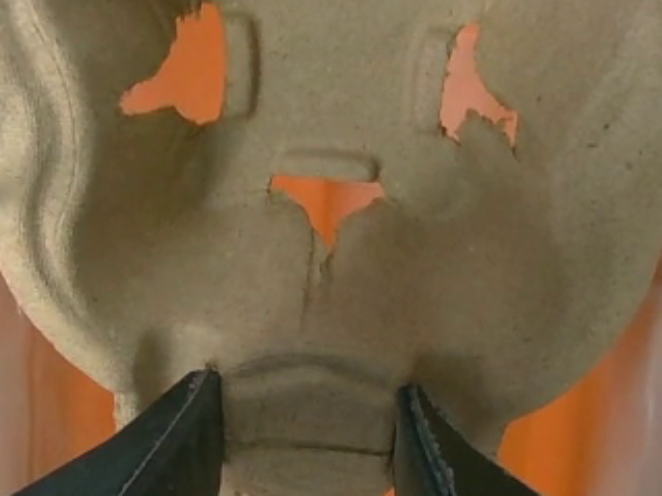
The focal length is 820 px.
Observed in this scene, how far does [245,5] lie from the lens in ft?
0.474

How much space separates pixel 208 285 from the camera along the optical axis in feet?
0.490

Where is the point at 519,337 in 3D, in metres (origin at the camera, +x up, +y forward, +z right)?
(-0.015, 0.138, 0.032)

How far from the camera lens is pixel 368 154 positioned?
0.159 meters

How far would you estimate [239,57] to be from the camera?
0.488 ft

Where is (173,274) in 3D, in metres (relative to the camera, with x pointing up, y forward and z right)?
(-0.005, 0.148, -0.029)

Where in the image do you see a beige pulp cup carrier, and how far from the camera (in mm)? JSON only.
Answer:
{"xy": [320, 106], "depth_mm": 156}

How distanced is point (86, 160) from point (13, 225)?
0.049 feet

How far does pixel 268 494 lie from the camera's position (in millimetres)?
148

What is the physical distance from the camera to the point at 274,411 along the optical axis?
14.1 centimetres

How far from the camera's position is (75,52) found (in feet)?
0.391

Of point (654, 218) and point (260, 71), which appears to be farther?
point (260, 71)

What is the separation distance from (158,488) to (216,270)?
0.063m

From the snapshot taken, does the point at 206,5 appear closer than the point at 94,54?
No

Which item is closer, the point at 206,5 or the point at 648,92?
the point at 648,92

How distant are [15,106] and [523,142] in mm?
78

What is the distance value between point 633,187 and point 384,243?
0.162 feet

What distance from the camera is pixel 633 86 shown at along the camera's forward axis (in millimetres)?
116
